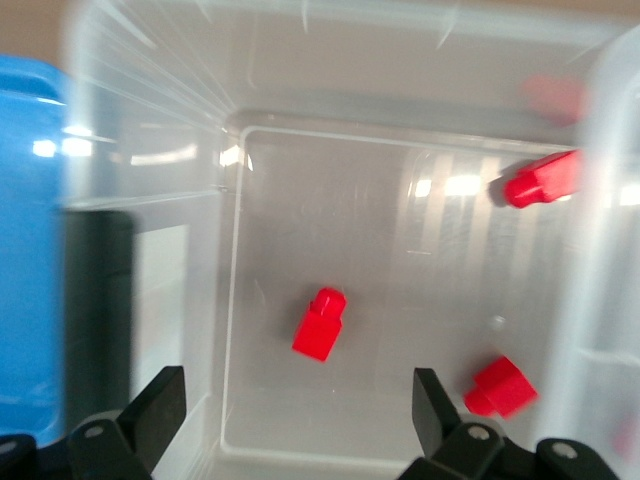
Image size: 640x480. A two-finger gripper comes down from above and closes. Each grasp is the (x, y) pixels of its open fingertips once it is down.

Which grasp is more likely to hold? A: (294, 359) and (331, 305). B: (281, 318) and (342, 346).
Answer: B

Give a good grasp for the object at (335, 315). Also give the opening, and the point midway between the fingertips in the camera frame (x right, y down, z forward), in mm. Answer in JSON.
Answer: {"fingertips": [[292, 303], [348, 325]], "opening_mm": 54, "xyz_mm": [-2, 63, 347]}

